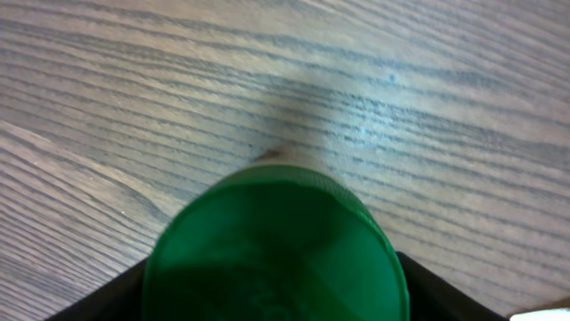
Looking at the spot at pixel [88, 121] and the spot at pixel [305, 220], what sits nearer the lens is the spot at pixel [305, 220].
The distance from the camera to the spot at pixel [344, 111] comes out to 15 centimetres.
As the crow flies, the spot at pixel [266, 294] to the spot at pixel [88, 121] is 15 centimetres.
